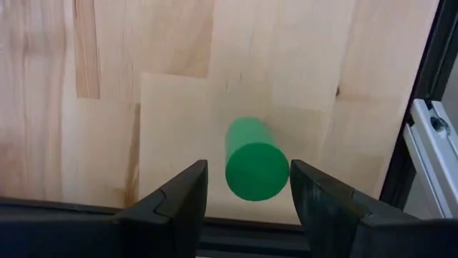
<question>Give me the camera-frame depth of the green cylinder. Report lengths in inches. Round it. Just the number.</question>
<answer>4</answer>
